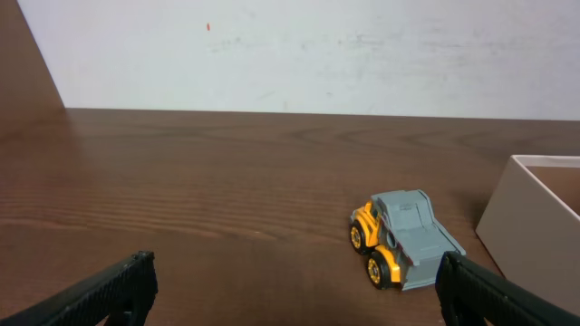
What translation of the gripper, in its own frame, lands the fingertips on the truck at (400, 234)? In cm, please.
Right by 9.1 cm, down by 9.0 cm, forward by 12.4 cm
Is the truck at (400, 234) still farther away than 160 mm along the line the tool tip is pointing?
No
